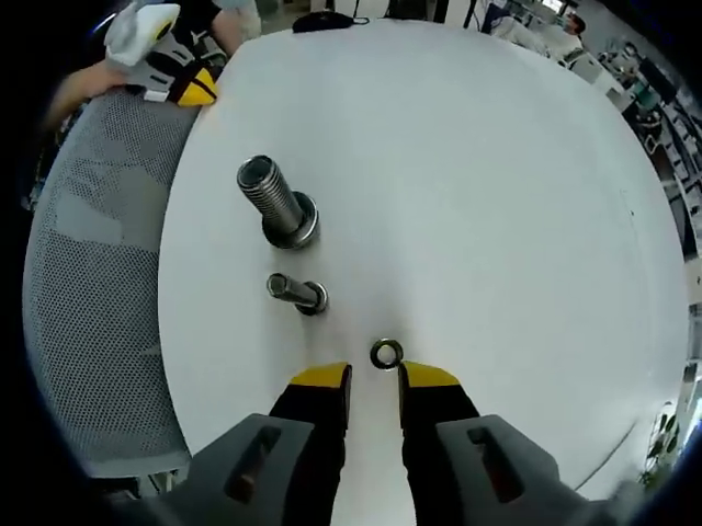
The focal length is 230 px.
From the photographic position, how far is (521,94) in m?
0.208

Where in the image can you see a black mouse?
(319, 21)

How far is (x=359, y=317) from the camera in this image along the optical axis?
0.135 m

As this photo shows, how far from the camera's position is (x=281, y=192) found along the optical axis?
3.95 inches

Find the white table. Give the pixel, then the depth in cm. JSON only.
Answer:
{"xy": [473, 175], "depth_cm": 16.2}

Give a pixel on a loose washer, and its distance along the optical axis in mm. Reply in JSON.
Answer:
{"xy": [386, 352], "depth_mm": 130}

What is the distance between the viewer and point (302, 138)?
17.0cm

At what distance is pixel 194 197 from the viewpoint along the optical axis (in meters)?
0.156

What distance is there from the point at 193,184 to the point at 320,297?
0.161 meters

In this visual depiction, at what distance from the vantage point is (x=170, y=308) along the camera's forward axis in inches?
5.23

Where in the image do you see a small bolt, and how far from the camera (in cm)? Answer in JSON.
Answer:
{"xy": [295, 293], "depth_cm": 9.6}

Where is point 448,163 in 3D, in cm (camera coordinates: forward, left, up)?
(16.4, -6.8, 7.9)

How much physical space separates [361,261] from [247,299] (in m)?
0.079

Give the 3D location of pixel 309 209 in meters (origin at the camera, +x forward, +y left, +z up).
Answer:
(0.135, 0.032, 0.032)

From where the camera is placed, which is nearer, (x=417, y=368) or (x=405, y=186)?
(x=417, y=368)

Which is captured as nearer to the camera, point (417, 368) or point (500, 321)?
point (417, 368)

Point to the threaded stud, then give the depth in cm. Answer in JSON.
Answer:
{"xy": [275, 202], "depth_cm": 10.3}

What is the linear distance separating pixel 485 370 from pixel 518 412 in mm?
54

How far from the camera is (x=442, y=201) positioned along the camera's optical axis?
15.5 cm

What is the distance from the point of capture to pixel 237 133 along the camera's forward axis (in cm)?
17.4

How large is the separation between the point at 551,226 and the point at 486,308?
107 mm

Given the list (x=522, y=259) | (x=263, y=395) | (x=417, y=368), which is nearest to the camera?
(x=417, y=368)
